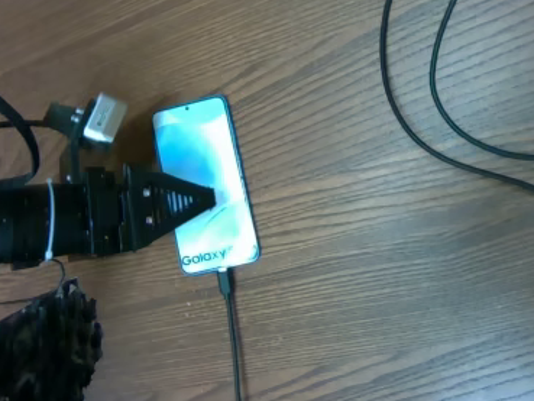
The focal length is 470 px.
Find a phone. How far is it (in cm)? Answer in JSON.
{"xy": [194, 126], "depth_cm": 44.8}
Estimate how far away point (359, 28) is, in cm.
41.7
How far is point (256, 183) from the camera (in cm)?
44.0
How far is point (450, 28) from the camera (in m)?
0.395
